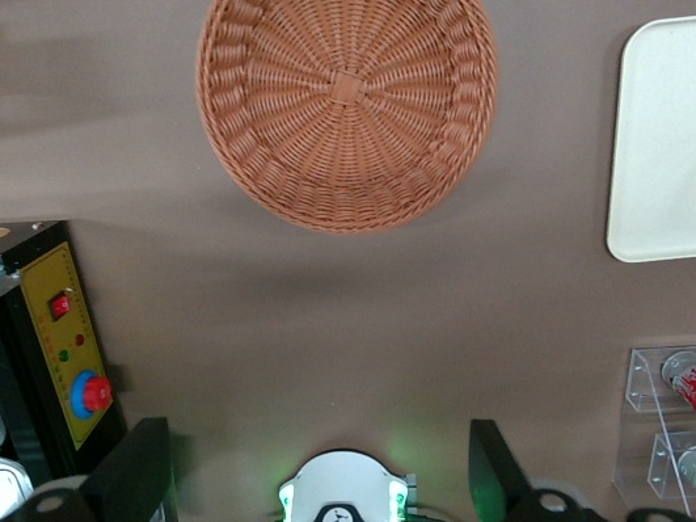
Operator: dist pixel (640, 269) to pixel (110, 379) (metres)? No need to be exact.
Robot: 0.70 metres
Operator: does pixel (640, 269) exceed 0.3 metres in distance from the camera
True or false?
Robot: true
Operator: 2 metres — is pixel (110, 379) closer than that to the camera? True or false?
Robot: true
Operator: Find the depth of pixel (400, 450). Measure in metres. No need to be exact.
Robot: 0.73 metres
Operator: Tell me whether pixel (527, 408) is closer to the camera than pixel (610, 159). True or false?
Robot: false
